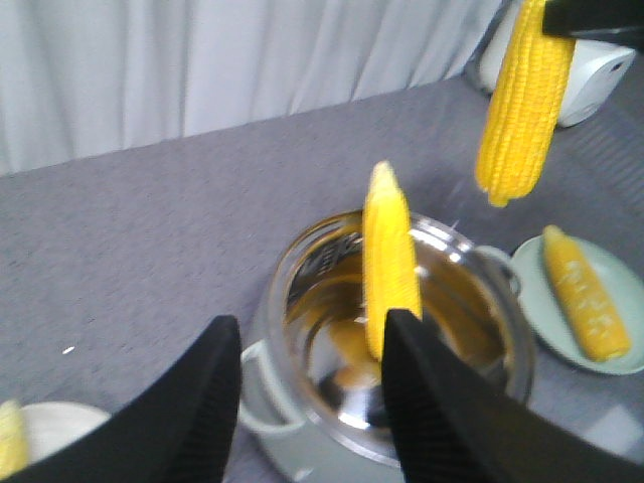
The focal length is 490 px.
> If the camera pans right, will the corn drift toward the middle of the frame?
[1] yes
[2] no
1
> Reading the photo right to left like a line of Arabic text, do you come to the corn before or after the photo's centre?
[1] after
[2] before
2
